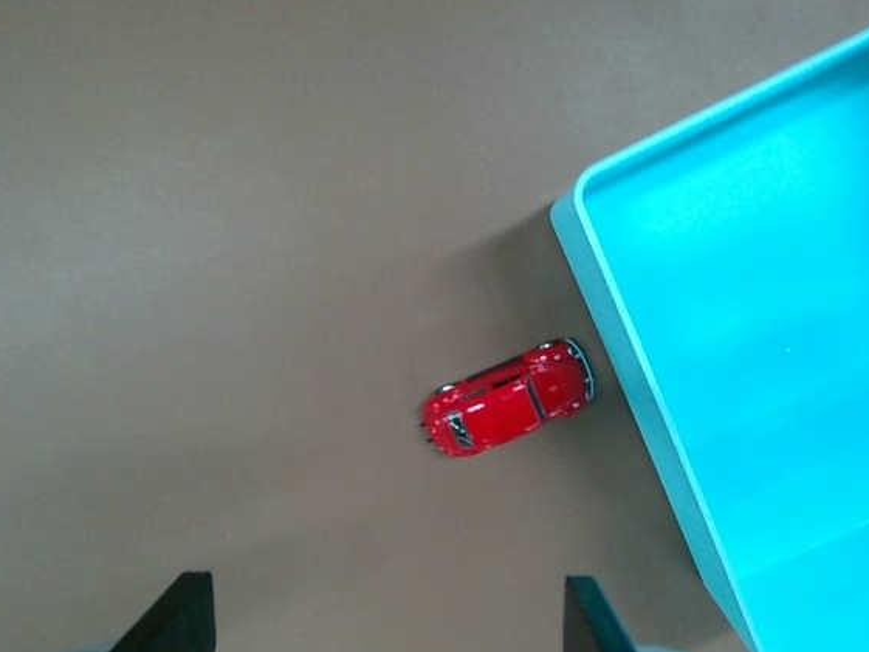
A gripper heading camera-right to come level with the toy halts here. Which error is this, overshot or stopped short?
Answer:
stopped short
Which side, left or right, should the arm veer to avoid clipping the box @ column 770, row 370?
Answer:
left
